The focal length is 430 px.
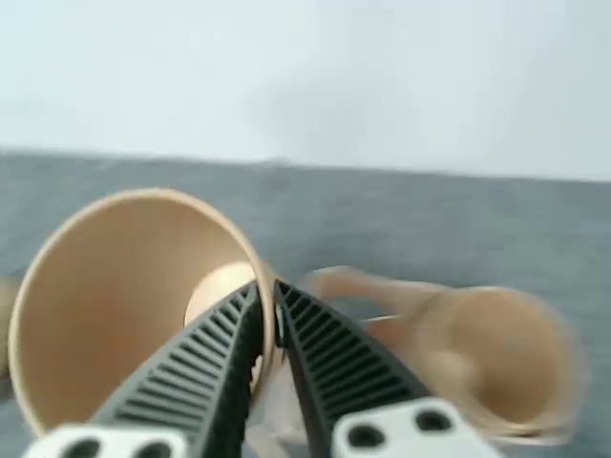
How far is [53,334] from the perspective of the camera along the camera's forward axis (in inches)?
5.69

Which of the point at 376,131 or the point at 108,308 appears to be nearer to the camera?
the point at 108,308

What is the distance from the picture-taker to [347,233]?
47.6cm

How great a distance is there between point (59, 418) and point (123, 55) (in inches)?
15.50

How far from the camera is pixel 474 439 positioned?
72 mm

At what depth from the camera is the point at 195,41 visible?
0.418 metres

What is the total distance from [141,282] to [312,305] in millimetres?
87

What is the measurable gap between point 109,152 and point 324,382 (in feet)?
1.673

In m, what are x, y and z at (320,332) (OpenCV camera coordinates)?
(0.004, 0.025, 0.105)

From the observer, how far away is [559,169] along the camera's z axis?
0.538 metres

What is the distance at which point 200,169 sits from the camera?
0.505 m

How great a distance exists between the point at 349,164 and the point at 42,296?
44.0cm

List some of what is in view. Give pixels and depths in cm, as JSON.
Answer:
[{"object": "paper cup", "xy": [115, 286], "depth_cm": 16.4}]

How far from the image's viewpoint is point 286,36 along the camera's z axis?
1.350 feet

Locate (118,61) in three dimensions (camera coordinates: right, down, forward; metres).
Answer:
(-0.187, -0.171, 0.438)

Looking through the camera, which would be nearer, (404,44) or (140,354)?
(140,354)

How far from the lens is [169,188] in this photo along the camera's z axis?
48.9 centimetres

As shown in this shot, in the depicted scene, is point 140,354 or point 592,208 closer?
point 140,354
